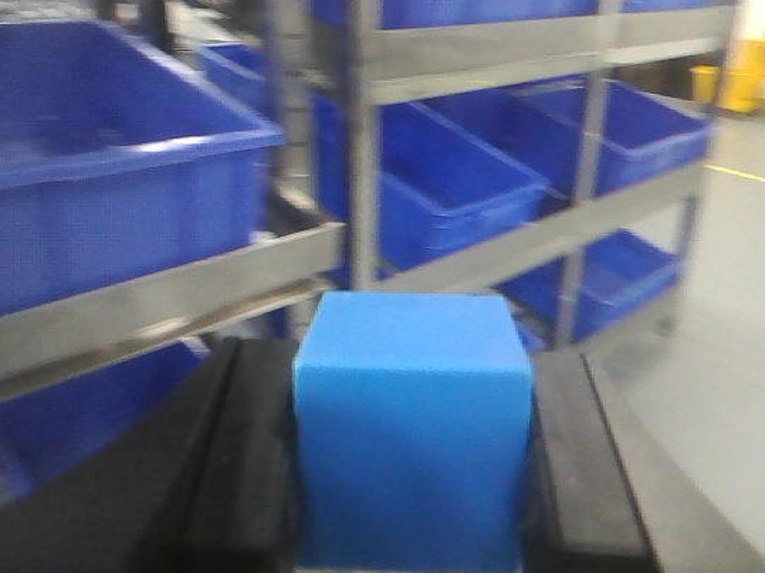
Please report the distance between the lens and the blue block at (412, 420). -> Approx. 0.09 m
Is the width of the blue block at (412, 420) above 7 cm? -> No
